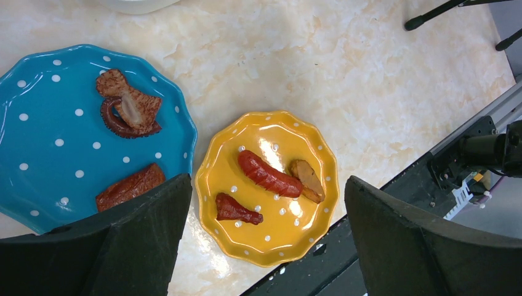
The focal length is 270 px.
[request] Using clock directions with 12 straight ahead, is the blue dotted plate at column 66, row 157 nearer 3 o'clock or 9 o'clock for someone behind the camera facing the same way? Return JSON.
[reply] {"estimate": "9 o'clock"}
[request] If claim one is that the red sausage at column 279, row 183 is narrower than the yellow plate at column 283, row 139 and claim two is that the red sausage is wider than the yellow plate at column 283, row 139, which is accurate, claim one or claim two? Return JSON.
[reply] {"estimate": "claim one"}
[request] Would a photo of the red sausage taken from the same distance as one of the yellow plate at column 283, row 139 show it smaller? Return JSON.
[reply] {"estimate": "yes"}
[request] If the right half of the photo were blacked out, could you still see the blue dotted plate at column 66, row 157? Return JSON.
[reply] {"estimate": "yes"}
